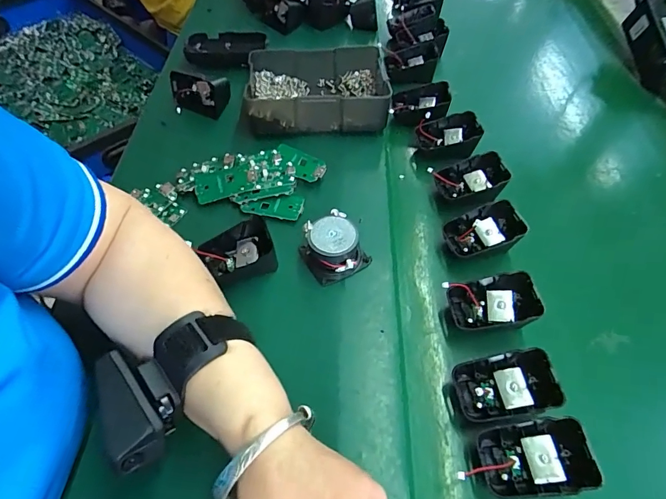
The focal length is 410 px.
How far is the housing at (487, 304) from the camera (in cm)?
34.7
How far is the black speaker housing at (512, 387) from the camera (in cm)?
30.6
